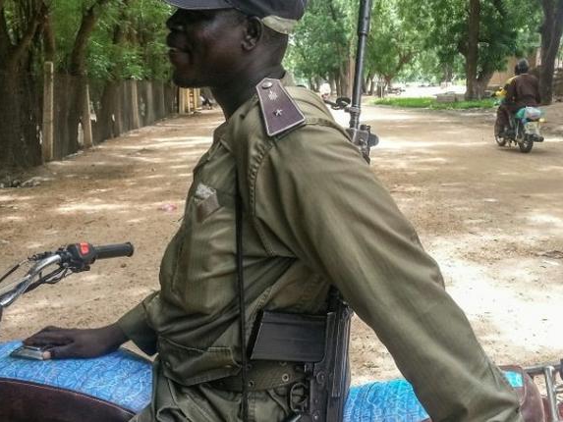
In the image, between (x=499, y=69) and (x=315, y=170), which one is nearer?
(x=315, y=170)

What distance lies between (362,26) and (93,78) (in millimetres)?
15985

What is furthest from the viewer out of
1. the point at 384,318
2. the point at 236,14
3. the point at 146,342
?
the point at 146,342

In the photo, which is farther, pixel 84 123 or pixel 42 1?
pixel 84 123

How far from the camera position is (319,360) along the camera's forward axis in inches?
54.6

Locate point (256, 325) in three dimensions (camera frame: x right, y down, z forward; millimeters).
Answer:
(-47, 219, 1320)

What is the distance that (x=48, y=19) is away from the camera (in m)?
12.9

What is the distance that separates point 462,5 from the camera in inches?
1317

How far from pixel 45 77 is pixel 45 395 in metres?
12.2

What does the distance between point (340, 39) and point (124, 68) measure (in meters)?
37.5

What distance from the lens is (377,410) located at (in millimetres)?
1519

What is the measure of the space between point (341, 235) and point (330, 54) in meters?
56.5

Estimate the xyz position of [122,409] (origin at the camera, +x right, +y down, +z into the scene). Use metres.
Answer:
(-0.34, 0.43, 1.49)

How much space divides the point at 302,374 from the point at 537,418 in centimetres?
52

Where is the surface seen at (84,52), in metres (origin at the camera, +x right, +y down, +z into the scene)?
(-4.43, -3.56, 15.61)

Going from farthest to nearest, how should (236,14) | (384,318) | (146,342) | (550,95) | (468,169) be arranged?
(550,95), (468,169), (146,342), (236,14), (384,318)

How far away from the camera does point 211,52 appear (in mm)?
1440

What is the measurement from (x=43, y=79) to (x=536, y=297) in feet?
35.2

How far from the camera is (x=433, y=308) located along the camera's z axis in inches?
45.8

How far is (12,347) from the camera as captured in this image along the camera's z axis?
5.64ft

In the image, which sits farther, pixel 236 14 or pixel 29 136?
pixel 29 136

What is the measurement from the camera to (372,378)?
357cm

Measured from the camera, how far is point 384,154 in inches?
500
